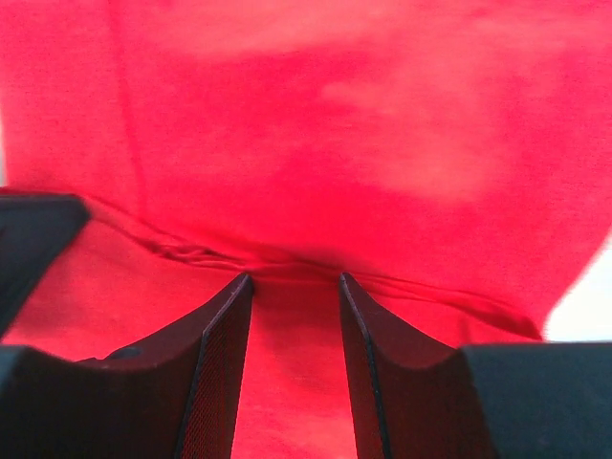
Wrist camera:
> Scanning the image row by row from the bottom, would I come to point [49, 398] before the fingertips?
yes
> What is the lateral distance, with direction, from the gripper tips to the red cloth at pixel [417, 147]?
right: 1.8in
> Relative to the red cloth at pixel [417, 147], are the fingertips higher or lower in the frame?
lower
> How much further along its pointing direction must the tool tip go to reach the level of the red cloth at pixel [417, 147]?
~1.3in
